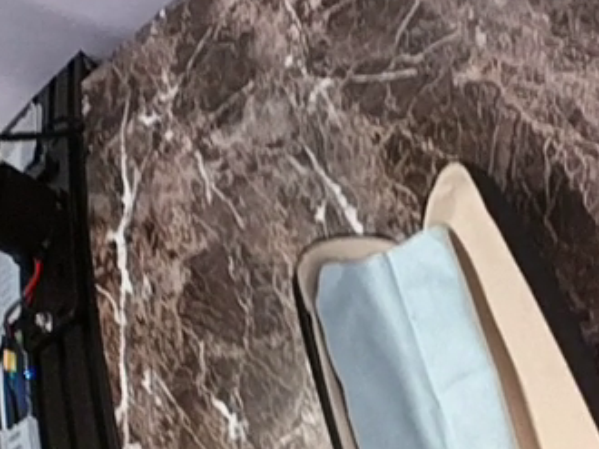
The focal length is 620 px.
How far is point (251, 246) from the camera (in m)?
0.342
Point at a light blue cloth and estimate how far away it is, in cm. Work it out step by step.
Pixel: (412, 366)
Endpoints: (352, 425), (498, 376)
Size in pixels = √((498 − 352)² + (425 − 376)²) = 154 px
Actual size ≈ 5.9 cm
Distance from the camera = focal length × actual size / size in pixels = 620 × 5.9 / 154 = 23.8 cm
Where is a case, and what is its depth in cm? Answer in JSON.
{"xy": [567, 424], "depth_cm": 19.8}
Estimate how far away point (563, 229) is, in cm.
26.2
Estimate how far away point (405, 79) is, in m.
0.340
